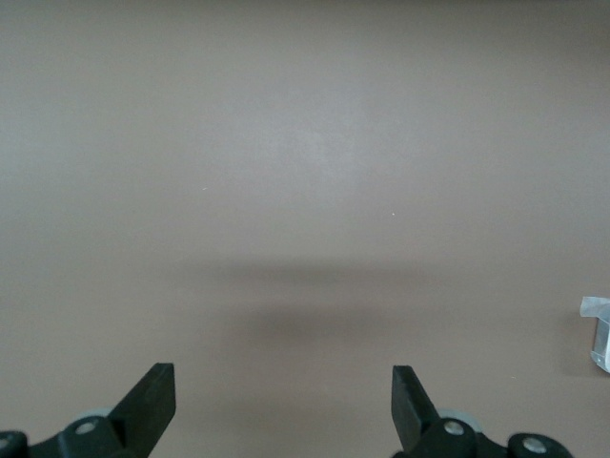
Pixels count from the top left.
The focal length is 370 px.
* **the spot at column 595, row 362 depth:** 54.9 cm
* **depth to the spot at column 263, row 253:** 54.3 cm
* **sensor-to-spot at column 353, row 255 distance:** 54.0 cm
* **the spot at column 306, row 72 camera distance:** 51.3 cm
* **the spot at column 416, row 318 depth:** 54.8 cm
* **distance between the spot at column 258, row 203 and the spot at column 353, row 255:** 15.6 cm
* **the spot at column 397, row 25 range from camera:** 50.3 cm
